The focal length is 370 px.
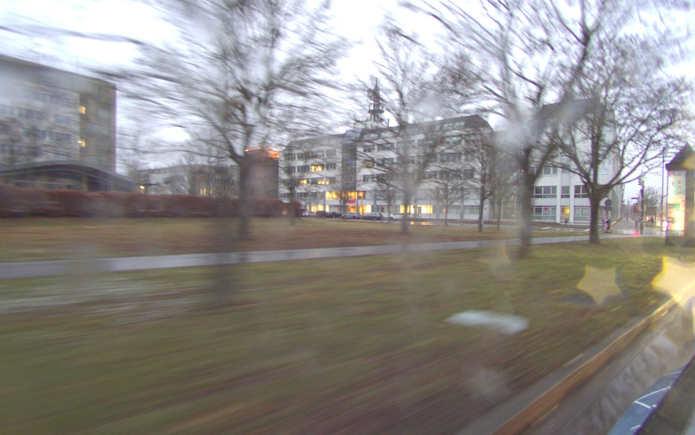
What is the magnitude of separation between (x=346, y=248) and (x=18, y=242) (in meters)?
11.4

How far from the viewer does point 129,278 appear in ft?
23.3

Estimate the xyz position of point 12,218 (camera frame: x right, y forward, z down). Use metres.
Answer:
(-20.26, 22.55, 0.05)

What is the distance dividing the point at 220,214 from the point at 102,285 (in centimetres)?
2890

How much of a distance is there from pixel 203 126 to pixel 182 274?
5.01 m

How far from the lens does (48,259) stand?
935 centimetres

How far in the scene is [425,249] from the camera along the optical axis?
1387 cm

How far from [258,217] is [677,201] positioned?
31.5 meters

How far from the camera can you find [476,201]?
75986 mm

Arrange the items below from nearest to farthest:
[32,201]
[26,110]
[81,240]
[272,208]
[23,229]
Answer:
[81,240], [23,229], [32,201], [26,110], [272,208]

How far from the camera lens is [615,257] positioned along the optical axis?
11783 mm

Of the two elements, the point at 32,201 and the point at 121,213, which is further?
the point at 121,213

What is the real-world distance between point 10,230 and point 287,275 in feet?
58.2

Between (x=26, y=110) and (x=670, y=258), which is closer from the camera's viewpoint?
(x=670, y=258)

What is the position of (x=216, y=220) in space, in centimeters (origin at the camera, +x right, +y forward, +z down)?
(-1126, 3199, 21)

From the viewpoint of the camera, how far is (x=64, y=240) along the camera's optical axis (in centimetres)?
1377

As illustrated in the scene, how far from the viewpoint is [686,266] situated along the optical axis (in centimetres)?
1073

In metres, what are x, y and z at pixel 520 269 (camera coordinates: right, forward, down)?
(4.13, 8.95, 1.20)

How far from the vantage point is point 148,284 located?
21.6ft

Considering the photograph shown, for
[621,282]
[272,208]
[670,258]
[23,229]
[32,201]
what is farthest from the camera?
[272,208]

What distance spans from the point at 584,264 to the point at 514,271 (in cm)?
326

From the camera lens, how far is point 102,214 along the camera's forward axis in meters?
26.9
